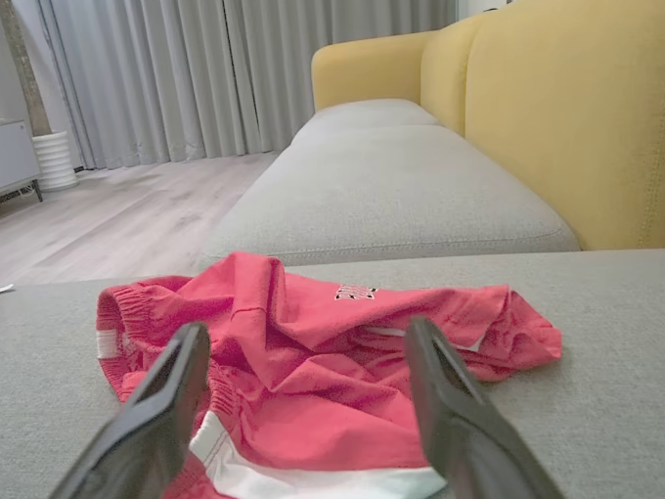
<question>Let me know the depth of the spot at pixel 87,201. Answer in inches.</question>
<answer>The depth is 110.3 in.</answer>
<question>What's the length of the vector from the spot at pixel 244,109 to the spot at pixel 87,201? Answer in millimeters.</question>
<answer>About 1483 mm apart.</answer>
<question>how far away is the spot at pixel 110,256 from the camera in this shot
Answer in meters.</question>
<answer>The spot at pixel 110,256 sits about 1.809 m away.</answer>
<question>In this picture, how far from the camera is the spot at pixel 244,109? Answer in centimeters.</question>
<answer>About 379.7 cm.</answer>
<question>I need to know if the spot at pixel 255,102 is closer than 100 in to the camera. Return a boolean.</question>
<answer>False</answer>
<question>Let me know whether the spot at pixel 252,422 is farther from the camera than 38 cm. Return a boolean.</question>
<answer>False</answer>
